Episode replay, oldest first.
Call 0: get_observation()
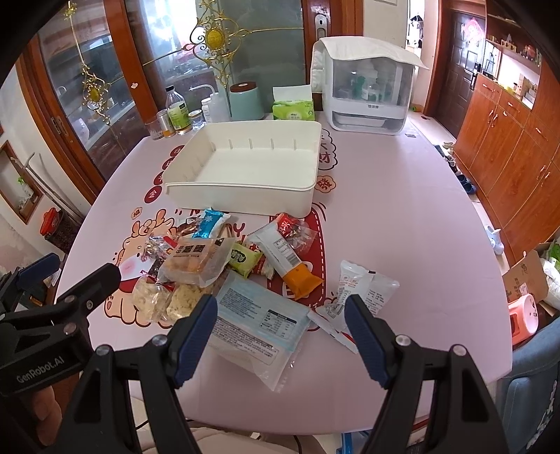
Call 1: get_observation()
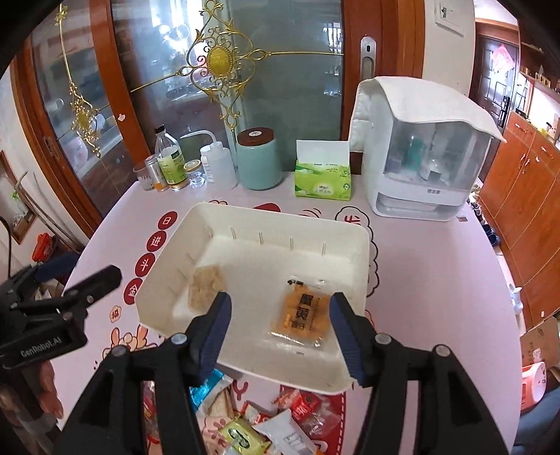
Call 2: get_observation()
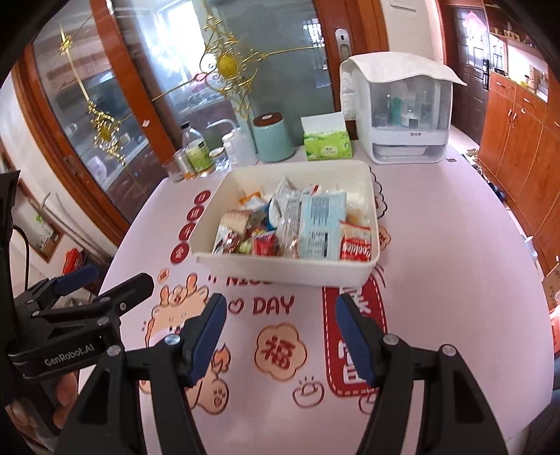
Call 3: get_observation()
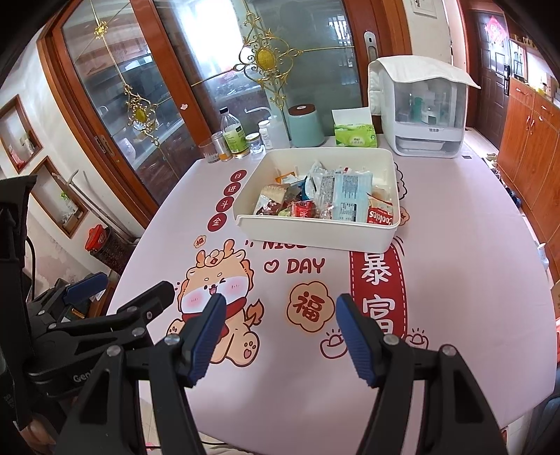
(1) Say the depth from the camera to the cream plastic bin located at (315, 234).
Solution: 0.367 m
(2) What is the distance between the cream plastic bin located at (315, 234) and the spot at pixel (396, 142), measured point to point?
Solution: 0.396 m
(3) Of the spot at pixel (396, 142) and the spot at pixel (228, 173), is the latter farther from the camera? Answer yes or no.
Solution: yes
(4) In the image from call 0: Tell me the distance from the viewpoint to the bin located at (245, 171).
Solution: 0.485 m
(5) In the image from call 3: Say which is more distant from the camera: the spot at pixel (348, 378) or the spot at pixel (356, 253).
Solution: the spot at pixel (356, 253)
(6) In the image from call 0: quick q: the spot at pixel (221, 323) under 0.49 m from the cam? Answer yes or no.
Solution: yes
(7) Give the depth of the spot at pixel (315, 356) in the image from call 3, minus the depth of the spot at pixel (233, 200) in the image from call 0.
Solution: -0.092 m
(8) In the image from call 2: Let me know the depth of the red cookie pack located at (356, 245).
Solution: 0.298 m
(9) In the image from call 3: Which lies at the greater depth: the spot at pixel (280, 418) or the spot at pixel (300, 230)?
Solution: the spot at pixel (300, 230)
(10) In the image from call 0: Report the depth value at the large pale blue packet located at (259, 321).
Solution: 0.273 m
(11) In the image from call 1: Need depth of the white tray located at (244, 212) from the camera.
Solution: 0.367 m
